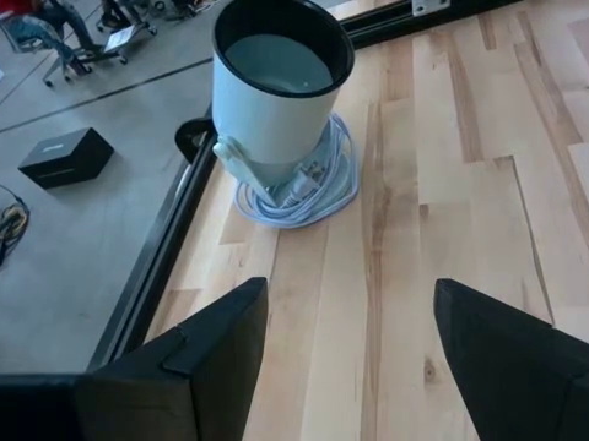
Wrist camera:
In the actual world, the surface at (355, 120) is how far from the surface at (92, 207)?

I'd say 236.1 cm.

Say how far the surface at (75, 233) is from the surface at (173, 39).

Estimated: 223.6 cm.

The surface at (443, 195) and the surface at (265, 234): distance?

Around 18.5 cm, point to point.

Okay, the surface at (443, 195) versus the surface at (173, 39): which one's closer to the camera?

That would be the surface at (443, 195).

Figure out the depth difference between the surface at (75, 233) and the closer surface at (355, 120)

Estimated 187.7 cm.

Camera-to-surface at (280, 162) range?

Depth: 36.8 cm.

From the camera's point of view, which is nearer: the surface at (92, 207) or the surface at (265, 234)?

The surface at (265, 234) is closer.

